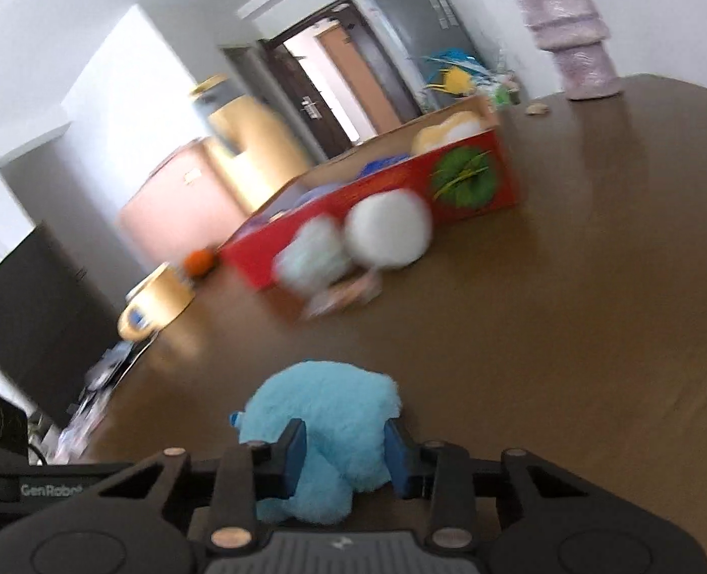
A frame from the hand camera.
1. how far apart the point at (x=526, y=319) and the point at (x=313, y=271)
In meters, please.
Around 0.184 meters.
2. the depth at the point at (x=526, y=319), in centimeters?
Around 19.2 centimeters.
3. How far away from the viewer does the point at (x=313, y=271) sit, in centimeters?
Around 32.0 centimeters.
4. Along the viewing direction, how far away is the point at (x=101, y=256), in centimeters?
Around 363.0 centimeters.
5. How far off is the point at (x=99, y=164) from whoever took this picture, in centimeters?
Around 297.3 centimeters.
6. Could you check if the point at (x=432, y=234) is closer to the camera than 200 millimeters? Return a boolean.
False
